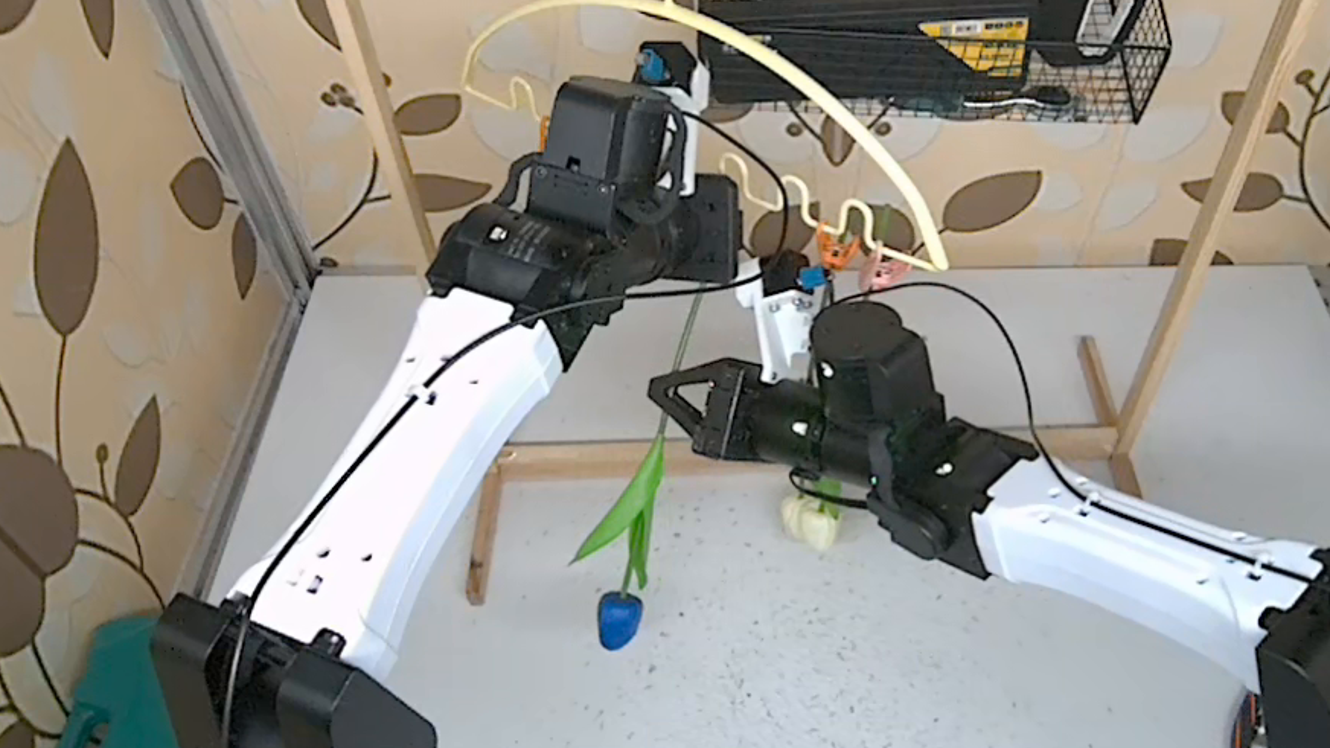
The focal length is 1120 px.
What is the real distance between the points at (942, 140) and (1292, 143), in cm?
35.6
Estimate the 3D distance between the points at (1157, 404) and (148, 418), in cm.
90.0
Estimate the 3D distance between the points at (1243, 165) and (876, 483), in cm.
36.1
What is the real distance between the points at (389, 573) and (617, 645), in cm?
36.7
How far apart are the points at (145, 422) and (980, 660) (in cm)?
75.6
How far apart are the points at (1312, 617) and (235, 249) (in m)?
1.044
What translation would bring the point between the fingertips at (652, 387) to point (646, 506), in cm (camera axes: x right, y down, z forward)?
-0.4, 8.6, -0.4
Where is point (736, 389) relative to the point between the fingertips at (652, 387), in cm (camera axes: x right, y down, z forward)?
6.4, 0.1, -9.3
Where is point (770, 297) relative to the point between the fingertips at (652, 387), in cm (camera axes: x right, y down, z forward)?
8.6, -6.1, -5.9
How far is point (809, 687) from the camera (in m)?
0.934
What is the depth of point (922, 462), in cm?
70.0
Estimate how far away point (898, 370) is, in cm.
64.8
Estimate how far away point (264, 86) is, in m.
1.088
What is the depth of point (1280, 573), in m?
0.523
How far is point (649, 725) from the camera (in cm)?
91.5
